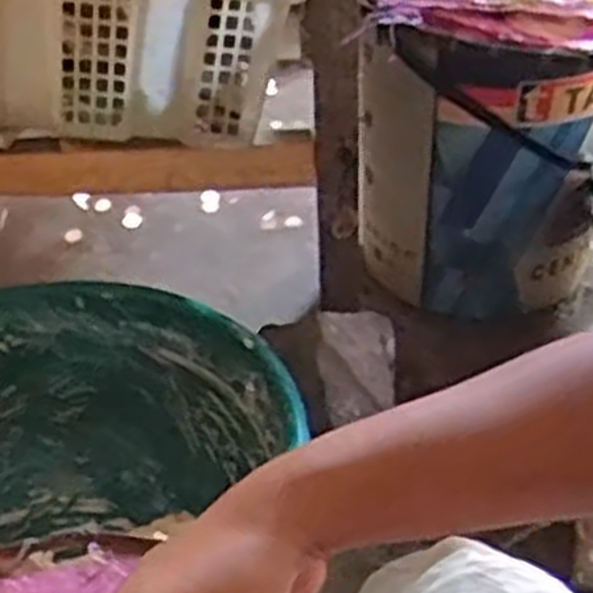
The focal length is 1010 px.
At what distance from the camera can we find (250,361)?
912 mm

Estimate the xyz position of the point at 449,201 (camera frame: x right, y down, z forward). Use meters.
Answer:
(0.163, -0.100, 1.121)

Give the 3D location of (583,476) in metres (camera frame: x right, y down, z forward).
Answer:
(0.107, 0.068, 0.383)

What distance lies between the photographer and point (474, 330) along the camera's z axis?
1.201 m

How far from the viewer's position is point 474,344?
119.0 centimetres

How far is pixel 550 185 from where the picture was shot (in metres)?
1.100

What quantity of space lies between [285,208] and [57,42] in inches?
21.43

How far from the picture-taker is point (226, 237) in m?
1.420

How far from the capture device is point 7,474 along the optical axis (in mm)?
1014

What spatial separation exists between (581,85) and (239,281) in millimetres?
490

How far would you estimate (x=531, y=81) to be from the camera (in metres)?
1.020

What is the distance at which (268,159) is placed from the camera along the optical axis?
1015 millimetres

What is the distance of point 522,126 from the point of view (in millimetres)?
1069

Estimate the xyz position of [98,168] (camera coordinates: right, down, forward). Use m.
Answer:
(-0.198, -0.126, 1.012)

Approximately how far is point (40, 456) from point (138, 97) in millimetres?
377
